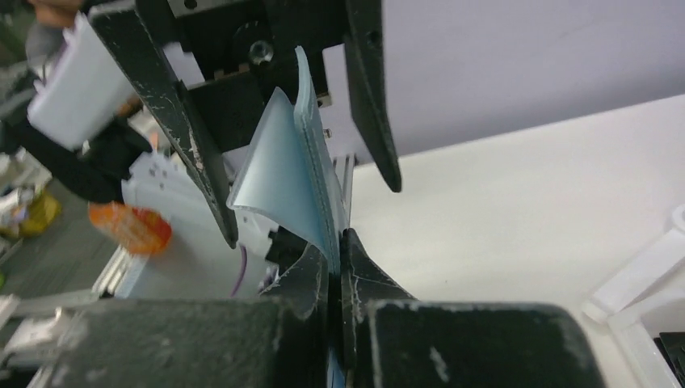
**Question:** Which is the more distant of the surface at (132, 263) and the surface at (347, 235)?
**Answer:** The surface at (132, 263) is further.

**Question:** Is the surface at (118, 272) out past 17 inches from the camera?
**Answer:** yes

**Question:** does the surface at (319, 195) sit further than 2 inches away from the lens
**Answer:** yes

**Question:** Please tell me the depth of the surface at (551, 182) as seen from the camera.
**Answer:** Around 21.6 inches.

**Question:** Let me check the distance from the surface at (118, 272) to the surface at (647, 222).
**Answer:** approx 37.4 inches

